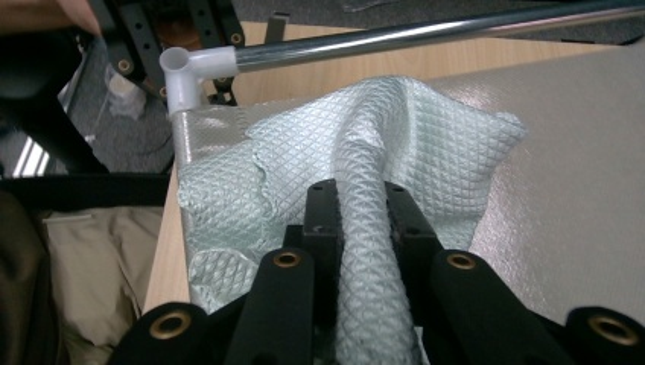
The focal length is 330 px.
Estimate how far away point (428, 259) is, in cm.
7.5
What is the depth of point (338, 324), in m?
0.068
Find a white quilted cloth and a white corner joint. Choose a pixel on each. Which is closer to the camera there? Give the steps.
White quilted cloth: pixel (384, 131), depth ≈ 12.6 cm
White corner joint: pixel (189, 67), depth ≈ 15.6 cm
Compare the depths: 12.6 < 15.6
Closer to the camera: white quilted cloth
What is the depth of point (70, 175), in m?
0.494
